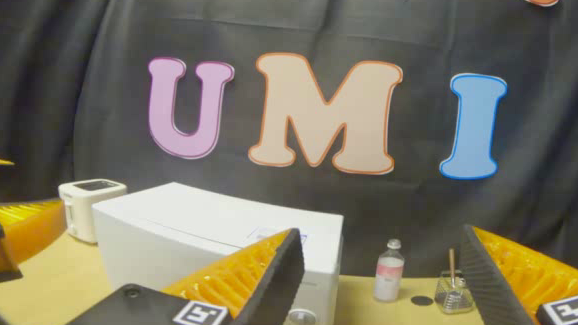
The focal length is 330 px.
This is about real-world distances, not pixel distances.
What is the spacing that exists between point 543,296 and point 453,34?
87.3 centimetres

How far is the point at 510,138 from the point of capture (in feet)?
2.40

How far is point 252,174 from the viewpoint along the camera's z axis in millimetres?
882

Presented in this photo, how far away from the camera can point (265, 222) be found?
627 millimetres

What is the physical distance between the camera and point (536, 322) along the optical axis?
0.206ft

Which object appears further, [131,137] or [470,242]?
[131,137]

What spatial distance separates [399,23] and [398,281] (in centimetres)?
77.5

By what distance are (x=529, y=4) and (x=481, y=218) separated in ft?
2.50

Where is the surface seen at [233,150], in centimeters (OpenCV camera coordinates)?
(-15.4, -3.2, 88.1)

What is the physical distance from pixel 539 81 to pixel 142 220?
3.436 ft

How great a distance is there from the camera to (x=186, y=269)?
0.51 metres

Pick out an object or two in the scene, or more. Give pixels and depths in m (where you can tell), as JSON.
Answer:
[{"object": "stick", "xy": [452, 262]}, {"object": "microwave oven", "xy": [209, 245], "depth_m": 0.496}, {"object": "small bottle", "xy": [389, 270], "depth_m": 0.698}]

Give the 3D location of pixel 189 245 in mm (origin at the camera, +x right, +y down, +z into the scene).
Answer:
(-169, 158, 501)

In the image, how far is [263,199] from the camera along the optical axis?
0.89m

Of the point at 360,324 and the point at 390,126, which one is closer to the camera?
the point at 360,324

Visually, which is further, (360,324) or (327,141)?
(327,141)

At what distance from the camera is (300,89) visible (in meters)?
0.83

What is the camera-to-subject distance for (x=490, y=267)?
0.321 ft
